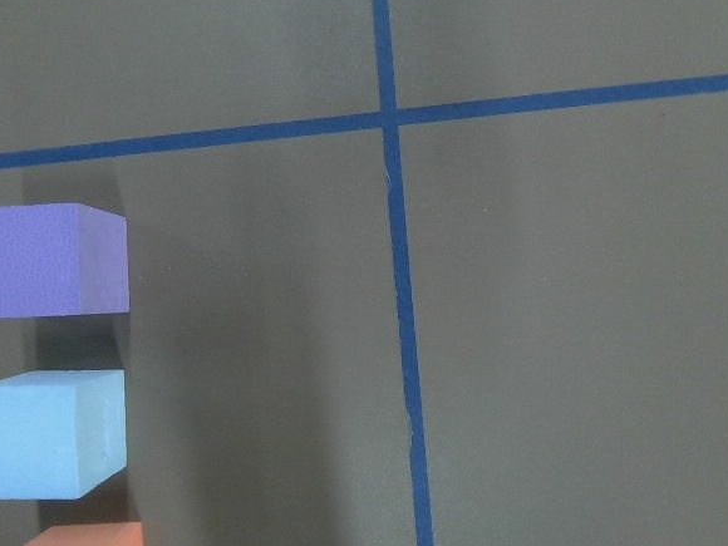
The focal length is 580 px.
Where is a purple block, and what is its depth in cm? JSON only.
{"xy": [47, 260], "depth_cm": 31.2}
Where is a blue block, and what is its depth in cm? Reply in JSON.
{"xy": [49, 429], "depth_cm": 30.9}
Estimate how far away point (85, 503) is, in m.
0.37
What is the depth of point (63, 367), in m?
0.37
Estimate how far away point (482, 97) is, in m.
0.36
